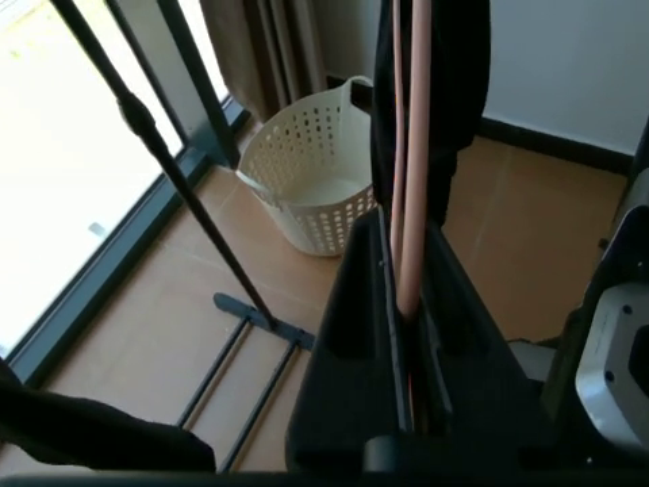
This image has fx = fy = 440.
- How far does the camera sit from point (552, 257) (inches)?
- 50.5 inches
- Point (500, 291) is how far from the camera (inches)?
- 49.4 inches
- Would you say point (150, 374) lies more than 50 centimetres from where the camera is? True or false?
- true
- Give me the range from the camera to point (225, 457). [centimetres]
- 114.0 centimetres
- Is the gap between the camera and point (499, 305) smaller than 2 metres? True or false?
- true
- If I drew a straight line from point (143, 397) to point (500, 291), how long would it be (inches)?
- 41.7 inches
